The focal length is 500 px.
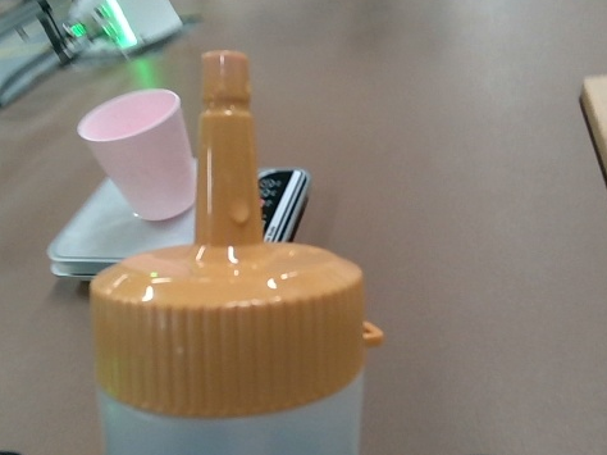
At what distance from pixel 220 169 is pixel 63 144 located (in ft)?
2.13

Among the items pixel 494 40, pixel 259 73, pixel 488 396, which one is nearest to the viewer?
pixel 488 396

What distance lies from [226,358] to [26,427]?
0.32 meters

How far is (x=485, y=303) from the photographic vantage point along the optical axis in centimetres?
32.3

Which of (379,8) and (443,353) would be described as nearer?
(443,353)

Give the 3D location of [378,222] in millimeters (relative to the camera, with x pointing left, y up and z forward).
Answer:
(-61, 4, 407)

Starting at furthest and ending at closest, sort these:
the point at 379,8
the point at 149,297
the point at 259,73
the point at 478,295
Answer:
the point at 379,8 → the point at 259,73 → the point at 478,295 → the point at 149,297

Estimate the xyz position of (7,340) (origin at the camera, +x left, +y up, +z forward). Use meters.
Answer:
(0.237, -0.090, 0.382)

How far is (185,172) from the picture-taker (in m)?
0.39

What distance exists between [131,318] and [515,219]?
0.36 m

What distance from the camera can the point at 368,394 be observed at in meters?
0.29

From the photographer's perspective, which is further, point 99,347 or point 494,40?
point 494,40

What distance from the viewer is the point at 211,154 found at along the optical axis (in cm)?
8.5

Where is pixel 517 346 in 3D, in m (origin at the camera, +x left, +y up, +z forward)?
(-0.128, -0.071, 0.294)

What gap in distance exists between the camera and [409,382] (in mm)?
289

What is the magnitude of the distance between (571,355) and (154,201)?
0.30 meters

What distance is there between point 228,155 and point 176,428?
0.146ft

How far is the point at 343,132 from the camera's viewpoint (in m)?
0.53

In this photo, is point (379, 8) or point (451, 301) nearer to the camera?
point (451, 301)

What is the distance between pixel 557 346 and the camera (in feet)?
0.95

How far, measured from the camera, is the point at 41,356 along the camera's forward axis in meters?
0.36

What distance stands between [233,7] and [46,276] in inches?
28.88

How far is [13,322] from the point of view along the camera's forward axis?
397 mm
